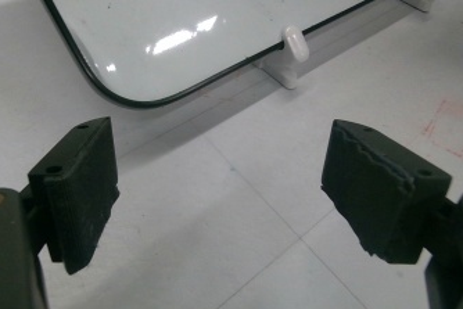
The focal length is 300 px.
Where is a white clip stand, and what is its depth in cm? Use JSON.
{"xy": [280, 63], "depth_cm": 19.1}
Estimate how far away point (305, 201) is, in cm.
15.8
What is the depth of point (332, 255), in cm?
14.3
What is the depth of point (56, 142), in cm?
17.1
